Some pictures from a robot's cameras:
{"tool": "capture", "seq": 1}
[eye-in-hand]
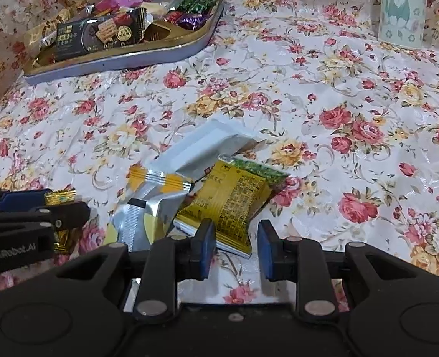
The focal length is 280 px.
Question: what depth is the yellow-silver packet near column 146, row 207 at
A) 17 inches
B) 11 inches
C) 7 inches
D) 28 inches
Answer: C

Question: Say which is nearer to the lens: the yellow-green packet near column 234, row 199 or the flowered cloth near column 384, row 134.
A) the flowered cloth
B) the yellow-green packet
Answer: B

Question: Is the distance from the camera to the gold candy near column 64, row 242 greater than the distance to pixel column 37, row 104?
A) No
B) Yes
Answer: A

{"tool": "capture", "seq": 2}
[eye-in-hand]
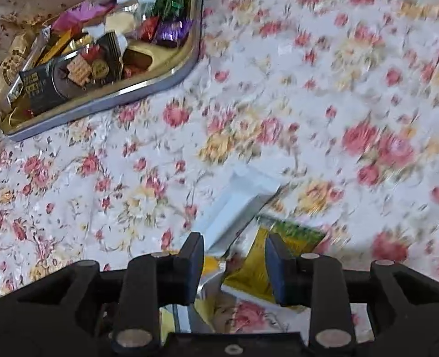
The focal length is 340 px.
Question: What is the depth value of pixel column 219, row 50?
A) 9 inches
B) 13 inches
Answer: B

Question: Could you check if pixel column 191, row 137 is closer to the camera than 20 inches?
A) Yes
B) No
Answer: A

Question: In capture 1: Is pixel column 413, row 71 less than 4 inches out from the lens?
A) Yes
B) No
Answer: B

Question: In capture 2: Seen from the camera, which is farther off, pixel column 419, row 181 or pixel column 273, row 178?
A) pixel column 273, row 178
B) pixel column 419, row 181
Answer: A

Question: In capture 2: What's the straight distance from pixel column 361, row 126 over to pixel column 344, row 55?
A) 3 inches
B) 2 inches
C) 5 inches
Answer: A

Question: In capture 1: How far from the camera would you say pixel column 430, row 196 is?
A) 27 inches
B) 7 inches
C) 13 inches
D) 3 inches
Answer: B

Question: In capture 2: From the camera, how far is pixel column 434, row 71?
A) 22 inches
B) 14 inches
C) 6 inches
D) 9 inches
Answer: D

